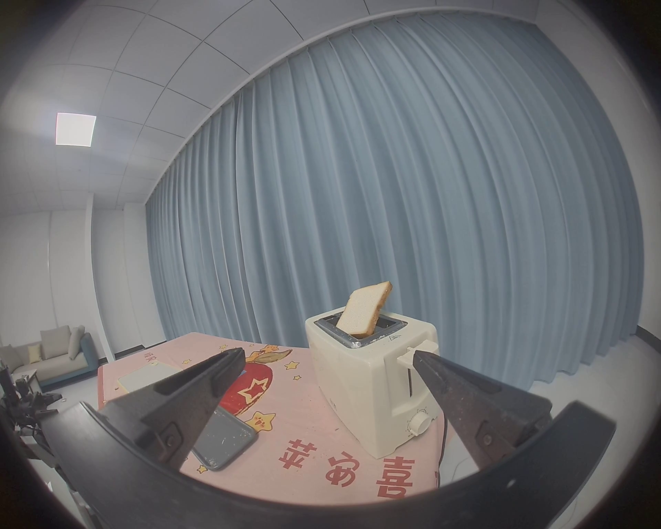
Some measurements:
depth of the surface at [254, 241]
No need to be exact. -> From where the picture was taken, the surface at [254, 241] is about 122 cm away.
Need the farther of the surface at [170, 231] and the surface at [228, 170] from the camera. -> Comparing how far the surface at [170, 231] and the surface at [228, 170] are from the camera, the farther is the surface at [170, 231].
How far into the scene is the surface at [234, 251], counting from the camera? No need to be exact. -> In this image, the depth of the surface at [234, 251] is roughly 130 cm.
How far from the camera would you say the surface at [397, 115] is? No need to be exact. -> Measured from the camera, the surface at [397, 115] is 75 cm away.
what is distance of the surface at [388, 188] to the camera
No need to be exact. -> In this image, the depth of the surface at [388, 188] is roughly 83 cm.
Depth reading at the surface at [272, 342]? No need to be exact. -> The image puts the surface at [272, 342] at a depth of 123 cm.
